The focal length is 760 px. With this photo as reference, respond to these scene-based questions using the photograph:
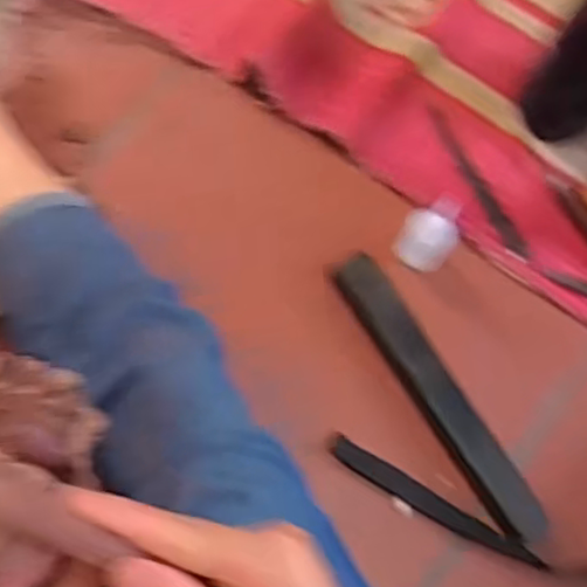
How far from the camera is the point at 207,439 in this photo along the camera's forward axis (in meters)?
0.467

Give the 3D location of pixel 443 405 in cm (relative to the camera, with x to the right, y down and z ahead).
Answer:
(13.2, 10.3, 70.9)

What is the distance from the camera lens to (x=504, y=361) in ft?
2.548

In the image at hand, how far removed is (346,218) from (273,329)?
0.129m

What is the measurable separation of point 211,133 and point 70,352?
387 mm

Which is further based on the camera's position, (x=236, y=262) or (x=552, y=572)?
(x=236, y=262)

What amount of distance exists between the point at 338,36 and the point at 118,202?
28.3 cm

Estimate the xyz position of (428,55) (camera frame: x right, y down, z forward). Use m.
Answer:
(0.134, -0.242, 0.860)

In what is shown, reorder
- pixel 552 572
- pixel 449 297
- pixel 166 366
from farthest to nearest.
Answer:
pixel 449 297, pixel 552 572, pixel 166 366

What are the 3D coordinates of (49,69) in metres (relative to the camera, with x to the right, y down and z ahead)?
(-0.265, -0.239, 0.830)

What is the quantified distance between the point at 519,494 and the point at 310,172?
36.3 cm

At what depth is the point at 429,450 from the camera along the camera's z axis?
2.342ft

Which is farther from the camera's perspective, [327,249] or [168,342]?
[327,249]

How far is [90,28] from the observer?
0.841m

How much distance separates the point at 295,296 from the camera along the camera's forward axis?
2.527ft

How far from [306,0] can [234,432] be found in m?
0.530

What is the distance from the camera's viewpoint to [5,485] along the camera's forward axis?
9.76 inches

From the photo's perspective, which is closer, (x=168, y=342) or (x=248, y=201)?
(x=168, y=342)

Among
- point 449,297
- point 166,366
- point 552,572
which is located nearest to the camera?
point 166,366

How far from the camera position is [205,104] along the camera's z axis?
829 mm

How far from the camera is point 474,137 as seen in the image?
0.827 meters

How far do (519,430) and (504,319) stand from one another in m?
0.109

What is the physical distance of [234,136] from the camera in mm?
822
